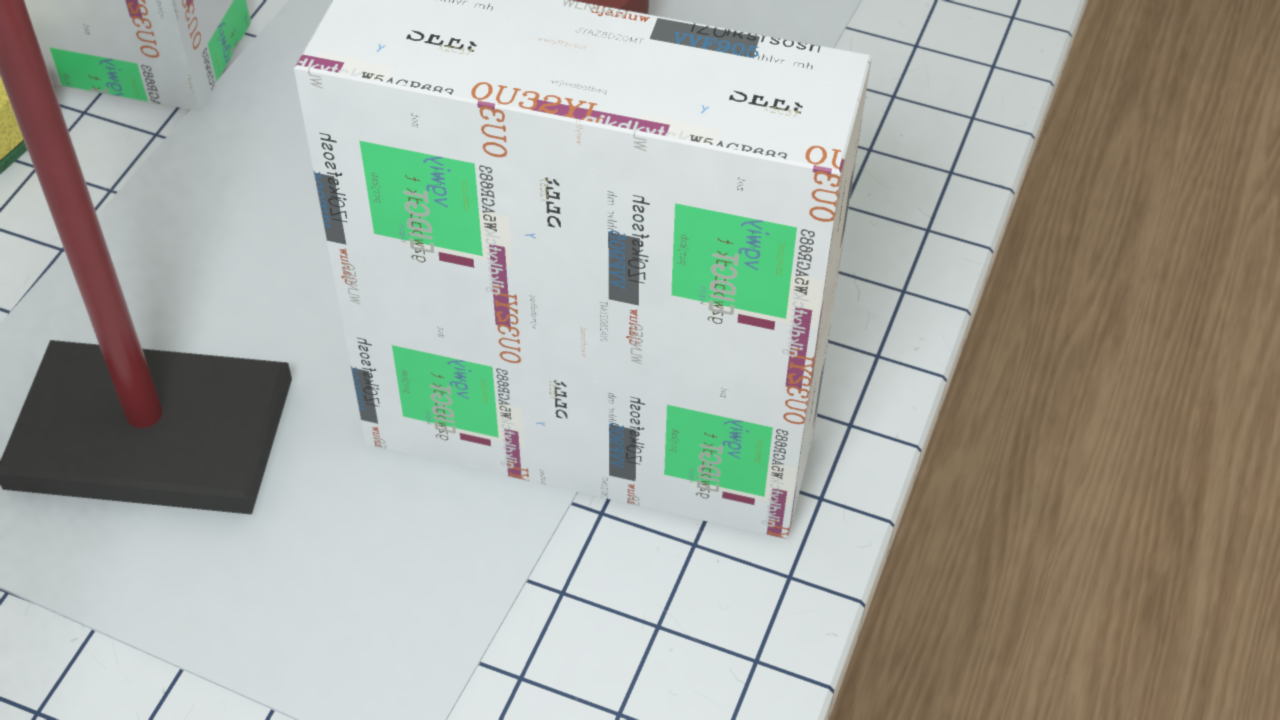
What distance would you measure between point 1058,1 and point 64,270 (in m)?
0.491

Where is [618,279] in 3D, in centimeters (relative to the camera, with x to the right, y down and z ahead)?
(-0.7, -2.7, 57.5)

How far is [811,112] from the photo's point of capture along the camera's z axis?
527mm

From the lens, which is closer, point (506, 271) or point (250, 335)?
point (506, 271)

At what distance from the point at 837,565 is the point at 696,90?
0.215 meters

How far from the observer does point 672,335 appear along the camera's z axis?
590 millimetres

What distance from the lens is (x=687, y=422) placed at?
2.053ft

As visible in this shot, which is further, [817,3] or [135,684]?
[817,3]

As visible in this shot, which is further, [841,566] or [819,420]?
[819,420]

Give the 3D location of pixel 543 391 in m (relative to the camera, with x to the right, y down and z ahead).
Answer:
(-0.035, 0.011, 0.634)

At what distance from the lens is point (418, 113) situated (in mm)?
538

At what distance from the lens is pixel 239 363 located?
27.51 inches

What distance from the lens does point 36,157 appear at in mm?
564

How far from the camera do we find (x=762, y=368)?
0.591m

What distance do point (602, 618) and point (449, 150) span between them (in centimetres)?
19.6

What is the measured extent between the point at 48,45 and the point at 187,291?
0.151 m

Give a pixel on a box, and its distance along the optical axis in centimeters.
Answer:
(586, 242), 56.5 centimeters

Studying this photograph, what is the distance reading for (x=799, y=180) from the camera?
0.518m
